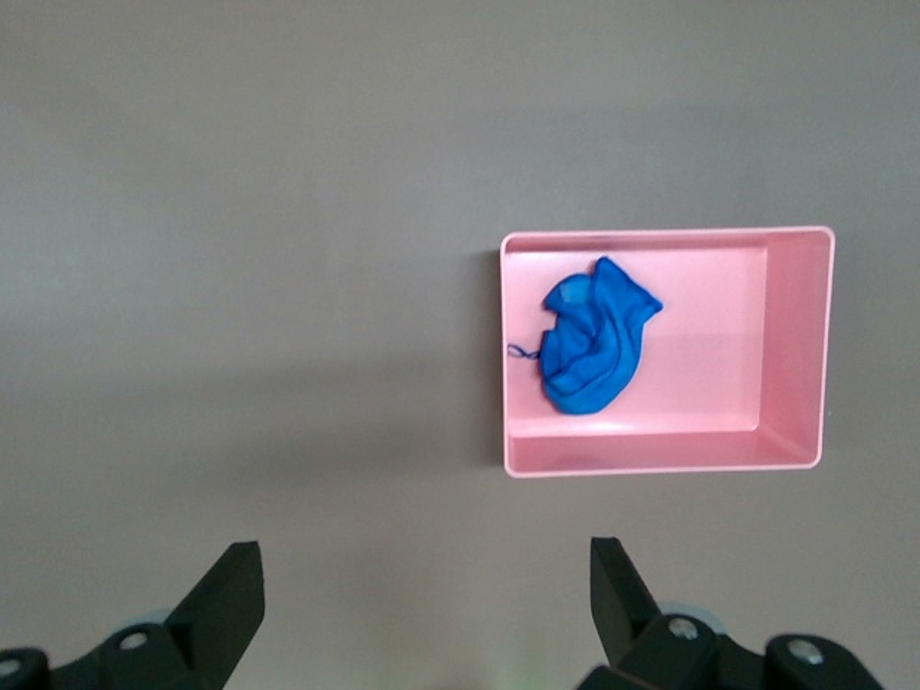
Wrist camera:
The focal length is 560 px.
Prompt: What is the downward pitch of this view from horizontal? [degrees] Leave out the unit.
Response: 82

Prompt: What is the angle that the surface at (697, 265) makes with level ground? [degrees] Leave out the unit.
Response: 1

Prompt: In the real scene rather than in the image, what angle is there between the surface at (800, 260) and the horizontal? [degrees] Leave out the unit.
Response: 85

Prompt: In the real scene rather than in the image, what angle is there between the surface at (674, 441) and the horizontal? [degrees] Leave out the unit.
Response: 81

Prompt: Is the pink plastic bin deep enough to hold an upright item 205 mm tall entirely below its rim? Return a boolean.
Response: false

